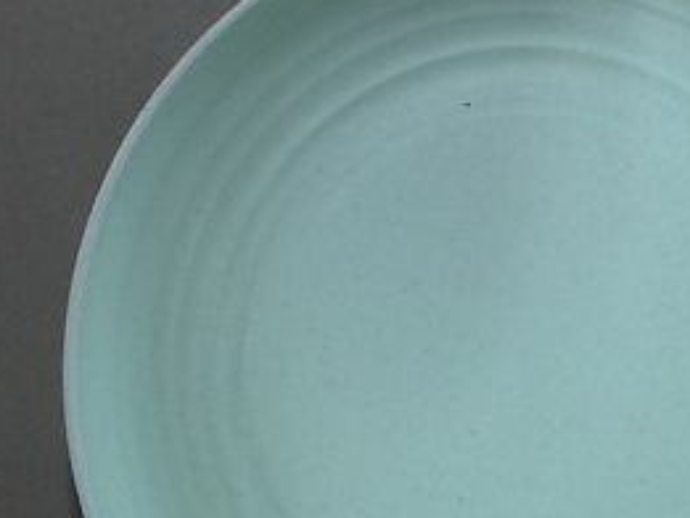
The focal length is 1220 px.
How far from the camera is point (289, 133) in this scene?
31.2 centimetres

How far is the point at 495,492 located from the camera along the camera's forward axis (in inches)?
12.27

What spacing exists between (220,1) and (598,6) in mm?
99

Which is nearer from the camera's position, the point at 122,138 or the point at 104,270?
the point at 104,270

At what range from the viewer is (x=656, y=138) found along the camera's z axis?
1.042 feet

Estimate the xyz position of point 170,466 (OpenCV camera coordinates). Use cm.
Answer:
(-4.3, 5.1, 30.1)

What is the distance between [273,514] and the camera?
30.8 cm

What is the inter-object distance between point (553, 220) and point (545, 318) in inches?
1.01

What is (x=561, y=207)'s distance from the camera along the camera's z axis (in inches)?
12.49

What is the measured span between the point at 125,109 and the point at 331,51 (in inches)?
2.25

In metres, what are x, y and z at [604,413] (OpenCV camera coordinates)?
(0.067, 0.040, 0.314)

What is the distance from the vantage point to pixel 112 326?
297 millimetres

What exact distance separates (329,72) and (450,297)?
0.066 m

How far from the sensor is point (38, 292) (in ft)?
1.048

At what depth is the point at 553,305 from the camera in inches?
12.43

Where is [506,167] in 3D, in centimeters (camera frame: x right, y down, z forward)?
(4.2, -2.4, 31.8)

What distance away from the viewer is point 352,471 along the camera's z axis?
1.021ft

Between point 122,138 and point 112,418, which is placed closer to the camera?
point 112,418

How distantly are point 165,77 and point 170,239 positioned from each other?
0.047 meters

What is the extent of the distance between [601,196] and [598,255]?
0.050 feet
